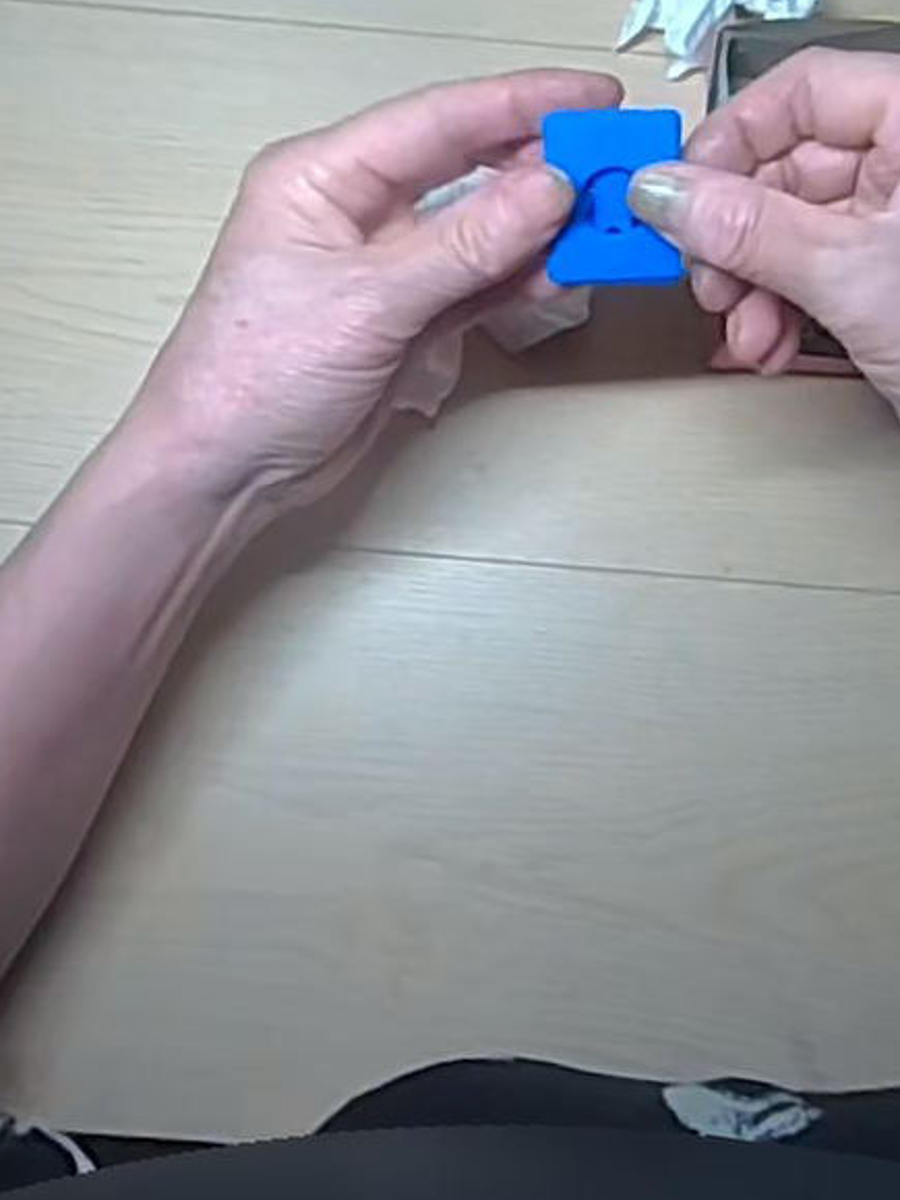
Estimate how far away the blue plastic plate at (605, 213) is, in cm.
31.7
